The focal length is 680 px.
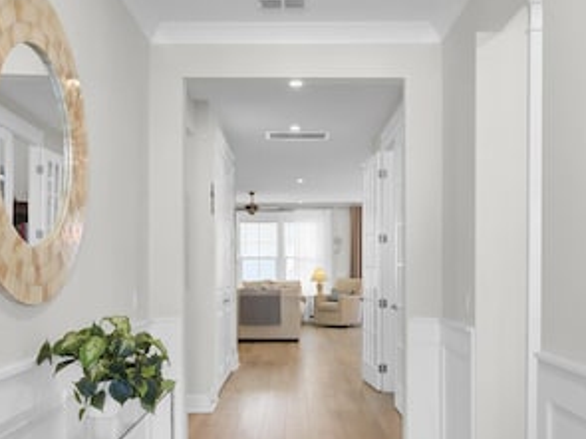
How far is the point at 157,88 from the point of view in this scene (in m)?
3.77

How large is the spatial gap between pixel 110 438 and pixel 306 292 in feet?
41.0

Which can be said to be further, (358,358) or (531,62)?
(358,358)

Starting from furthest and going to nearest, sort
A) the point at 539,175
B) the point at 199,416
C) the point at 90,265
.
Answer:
the point at 199,416
the point at 539,175
the point at 90,265

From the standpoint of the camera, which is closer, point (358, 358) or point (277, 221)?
point (358, 358)

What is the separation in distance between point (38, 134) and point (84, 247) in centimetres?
57

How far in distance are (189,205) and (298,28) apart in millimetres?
2170

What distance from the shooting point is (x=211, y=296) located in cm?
539

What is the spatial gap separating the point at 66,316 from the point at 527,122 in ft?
7.01

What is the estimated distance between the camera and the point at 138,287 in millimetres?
3401

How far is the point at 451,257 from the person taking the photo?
350 cm

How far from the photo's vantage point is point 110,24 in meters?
2.99

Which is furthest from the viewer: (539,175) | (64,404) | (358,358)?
(358,358)

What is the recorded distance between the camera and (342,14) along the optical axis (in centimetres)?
356

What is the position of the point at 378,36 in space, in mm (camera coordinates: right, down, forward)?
(462, -978, 3713)

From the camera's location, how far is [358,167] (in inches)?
347

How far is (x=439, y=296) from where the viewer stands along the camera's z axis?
3.67m

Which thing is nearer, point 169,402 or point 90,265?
point 90,265

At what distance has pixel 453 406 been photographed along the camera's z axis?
3.38 meters

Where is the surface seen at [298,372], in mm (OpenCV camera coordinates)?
(66, 1662, 7211)

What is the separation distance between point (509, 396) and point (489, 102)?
4.43 ft

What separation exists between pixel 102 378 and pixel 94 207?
855 mm

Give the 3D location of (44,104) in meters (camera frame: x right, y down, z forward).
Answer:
(-0.77, -0.35, 2.14)
